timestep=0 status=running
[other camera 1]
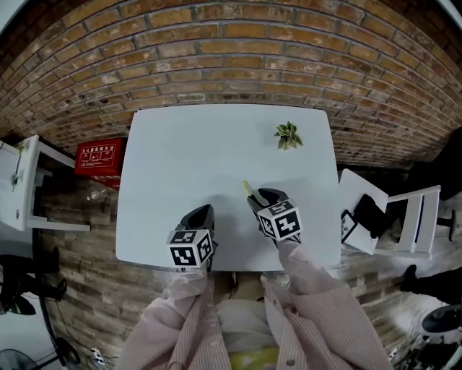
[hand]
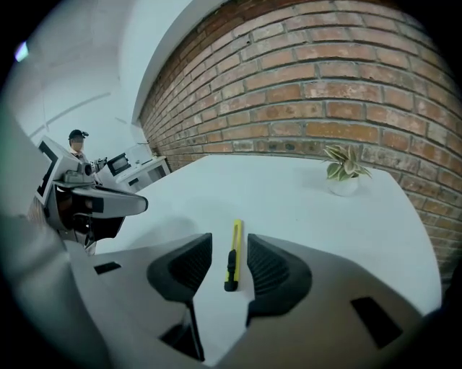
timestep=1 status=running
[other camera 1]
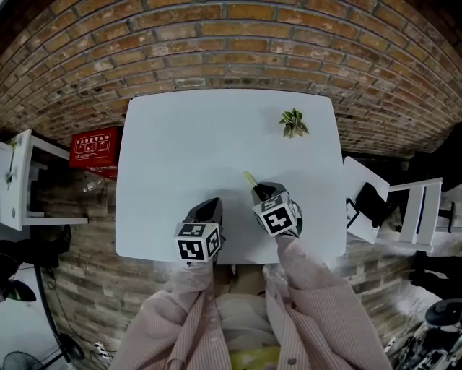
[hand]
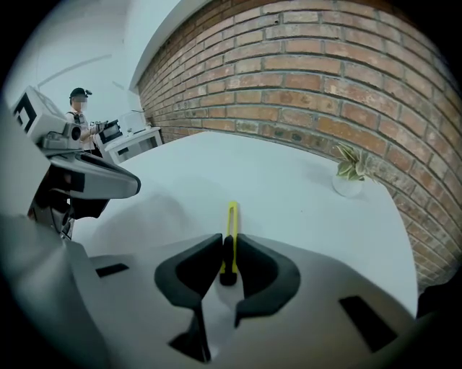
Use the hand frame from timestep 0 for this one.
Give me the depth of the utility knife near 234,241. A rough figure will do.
5 inches.

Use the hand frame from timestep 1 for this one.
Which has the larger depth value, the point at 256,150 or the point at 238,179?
The point at 256,150.

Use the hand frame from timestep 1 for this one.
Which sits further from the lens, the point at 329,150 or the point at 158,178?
The point at 329,150.

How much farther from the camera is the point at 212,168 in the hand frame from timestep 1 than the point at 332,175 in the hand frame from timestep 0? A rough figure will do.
4 inches.

